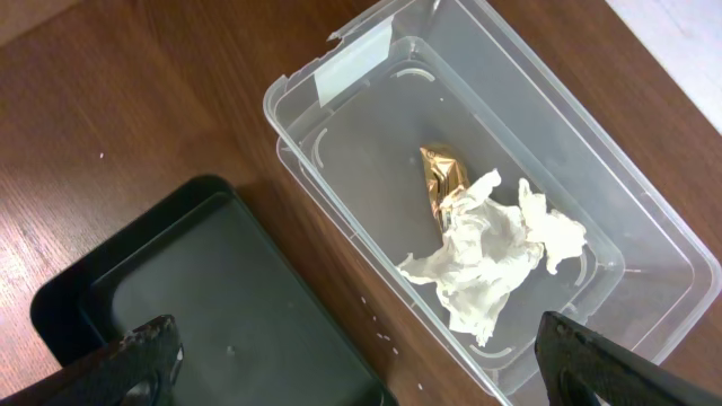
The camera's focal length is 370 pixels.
Prompt: So if I just push forward from here, do I pass within 40 millimetres of the gold wrapper at pixel (445, 169)? Return a boolean.
Response: False

Prompt: Give me the side offset to the shallow black tray at pixel (192, 265), measured from the fingertips.
Response: 156 millimetres to the left.

Prompt: After a 100 millimetres push forward along its pointing axis, is the end effector still shy of the shallow black tray at pixel (192, 265)? Return a boolean.
Response: True

